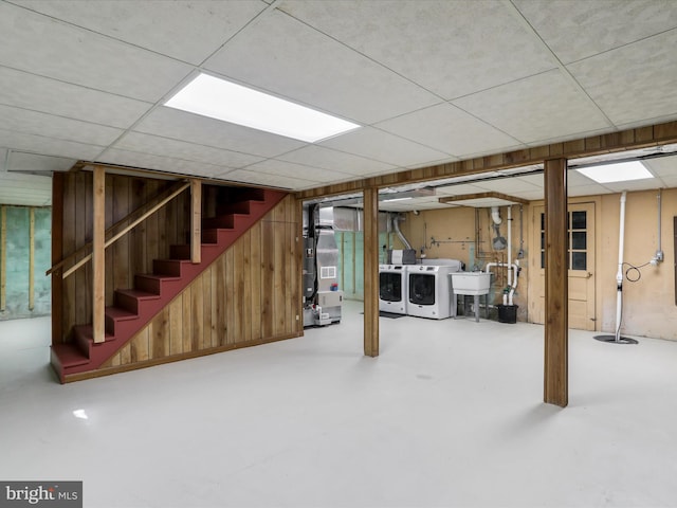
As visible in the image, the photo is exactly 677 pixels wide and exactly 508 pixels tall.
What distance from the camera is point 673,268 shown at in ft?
17.0

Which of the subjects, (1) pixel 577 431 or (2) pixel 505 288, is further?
(2) pixel 505 288

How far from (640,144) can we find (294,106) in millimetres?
2405

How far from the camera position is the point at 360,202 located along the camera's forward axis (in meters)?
6.51

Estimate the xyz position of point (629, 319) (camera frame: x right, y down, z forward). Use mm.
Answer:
(4239, 946, 5539)

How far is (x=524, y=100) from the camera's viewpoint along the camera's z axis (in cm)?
214

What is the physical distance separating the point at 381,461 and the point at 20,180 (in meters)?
5.12

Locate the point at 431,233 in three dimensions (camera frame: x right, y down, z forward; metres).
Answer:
(1.96, -0.44, 8.06)

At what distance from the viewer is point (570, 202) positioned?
608 centimetres

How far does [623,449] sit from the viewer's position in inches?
94.9

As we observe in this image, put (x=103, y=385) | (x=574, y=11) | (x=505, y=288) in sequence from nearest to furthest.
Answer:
1. (x=574, y=11)
2. (x=103, y=385)
3. (x=505, y=288)

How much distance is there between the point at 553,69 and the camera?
5.84ft

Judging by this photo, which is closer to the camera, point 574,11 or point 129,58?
point 574,11

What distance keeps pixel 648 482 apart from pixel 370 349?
2776 mm

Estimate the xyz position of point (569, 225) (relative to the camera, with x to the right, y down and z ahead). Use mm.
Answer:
(3730, -452, 6145)

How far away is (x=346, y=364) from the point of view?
421 cm

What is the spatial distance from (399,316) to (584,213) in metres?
3.48

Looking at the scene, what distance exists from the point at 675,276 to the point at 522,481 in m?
4.81

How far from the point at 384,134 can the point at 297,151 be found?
2.73ft

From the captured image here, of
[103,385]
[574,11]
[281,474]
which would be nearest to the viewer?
[574,11]

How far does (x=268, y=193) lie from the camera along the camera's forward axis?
208 inches

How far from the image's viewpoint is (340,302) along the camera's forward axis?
21.3 feet

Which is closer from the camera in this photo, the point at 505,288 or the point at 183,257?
the point at 183,257
